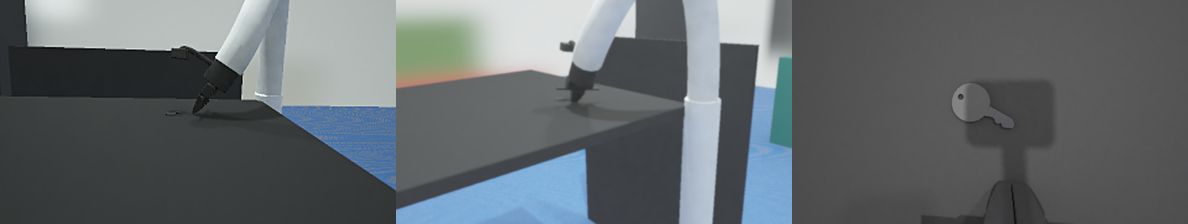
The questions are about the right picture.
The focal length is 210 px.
<question>how much further forward from fingertips to the key near column 977, row 105
Round it.</question>
<answer>about 1in</answer>
<question>hand lined up w/ the key near column 977, row 105 to within 1in?</question>
<answer>no</answer>
